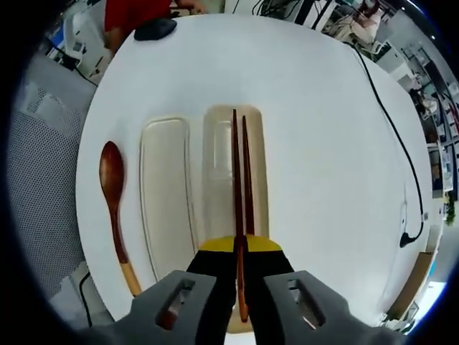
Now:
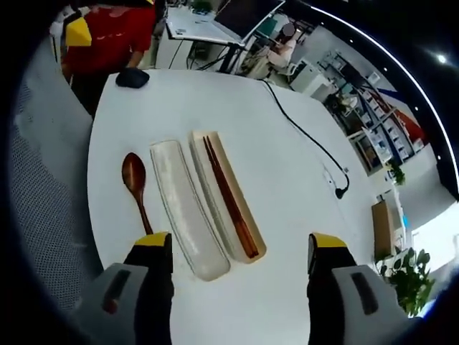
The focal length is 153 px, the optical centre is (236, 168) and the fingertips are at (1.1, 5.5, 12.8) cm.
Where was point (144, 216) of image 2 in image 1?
[115, 231]
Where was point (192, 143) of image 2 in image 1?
[210, 125]
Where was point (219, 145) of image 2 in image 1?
[259, 132]
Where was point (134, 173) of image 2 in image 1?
[112, 169]
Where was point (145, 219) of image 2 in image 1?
[117, 233]
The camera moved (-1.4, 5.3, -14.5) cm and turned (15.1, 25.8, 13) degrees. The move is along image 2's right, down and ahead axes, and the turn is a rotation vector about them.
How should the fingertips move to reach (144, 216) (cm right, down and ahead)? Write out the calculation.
Match in image 1: (115, 231)
Lens distortion: too large to triangulate
Estimated depth ≈ 17.7 cm
Right of the camera ≈ -12.8 cm
Down from the camera ≈ 6.8 cm
Offset = (right, down, depth) - fingertips = (-12.8, 6.8, 17.7) - (1.1, 5.5, 12.8) = (-13.9, 1.3, 4.9) cm
Would closing now pinch that exact spot? no
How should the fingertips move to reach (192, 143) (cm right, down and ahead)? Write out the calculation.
Match in image 1: (210, 125)
Lens distortion: small
Without the rotation = (210, 125) rotated by (-15.1, -25.8, -13) degrees = (123, 179)
Shift in x = 123 - 192 = -69 px
Pixels from centre = 123 - 236 = -113 px
Depth = (focal length × move right - pixels from centre × move ahead) / shift = (153 × (-1.4) - (-113) × (-14.5)) / (-69) = (-214.2 - 1638.5) / (-69) = -1852.7 / (-69) = 26.9 cm
Right of the camera ≈ -8.1 cm
Down from the camera ≈ -4.5 cm
Offset = (right, down, depth) - fingertips = (-8.1, -4.5, 26.9) - (1.1, 5.5, 12.8) = (-9.2, -10.0, 14.1) cm
Would closing now pinch that exact spot? no
